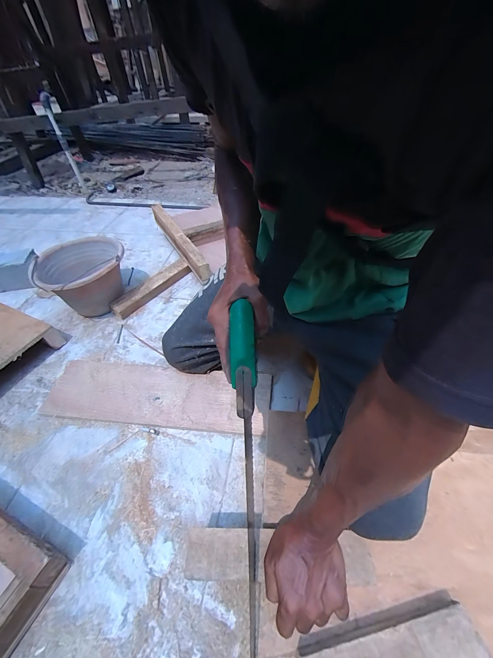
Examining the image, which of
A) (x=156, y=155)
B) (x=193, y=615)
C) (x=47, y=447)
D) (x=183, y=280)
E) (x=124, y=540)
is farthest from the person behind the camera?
(x=156, y=155)

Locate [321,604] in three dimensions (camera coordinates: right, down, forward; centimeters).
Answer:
(8.7, 31.7, 30.3)

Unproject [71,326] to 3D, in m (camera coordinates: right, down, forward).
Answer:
(-0.541, -0.007, 0.815)

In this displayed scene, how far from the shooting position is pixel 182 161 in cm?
206.6

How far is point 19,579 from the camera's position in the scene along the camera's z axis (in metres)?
0.380

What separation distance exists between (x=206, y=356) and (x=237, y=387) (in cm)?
29.6

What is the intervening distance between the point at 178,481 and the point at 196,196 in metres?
1.588

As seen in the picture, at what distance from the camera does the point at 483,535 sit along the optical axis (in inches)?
15.11

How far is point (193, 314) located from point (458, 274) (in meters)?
0.509

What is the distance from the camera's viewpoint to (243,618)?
1.270 ft

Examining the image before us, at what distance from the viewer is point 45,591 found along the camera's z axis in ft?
1.320

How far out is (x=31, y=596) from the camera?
381 mm

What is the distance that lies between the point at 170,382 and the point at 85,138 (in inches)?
99.40

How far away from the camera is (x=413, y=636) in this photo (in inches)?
11.78

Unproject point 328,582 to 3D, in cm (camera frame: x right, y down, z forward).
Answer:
(9.8, 30.0, 31.3)

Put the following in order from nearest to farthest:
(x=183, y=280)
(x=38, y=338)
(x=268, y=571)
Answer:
(x=268, y=571) < (x=38, y=338) < (x=183, y=280)

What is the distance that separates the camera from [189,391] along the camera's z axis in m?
0.631

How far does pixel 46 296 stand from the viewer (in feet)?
3.026

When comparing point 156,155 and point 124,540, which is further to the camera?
point 156,155

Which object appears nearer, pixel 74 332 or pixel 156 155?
pixel 74 332

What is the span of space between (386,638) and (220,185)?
0.615 meters

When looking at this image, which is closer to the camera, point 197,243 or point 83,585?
point 83,585

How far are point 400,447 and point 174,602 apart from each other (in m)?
0.448
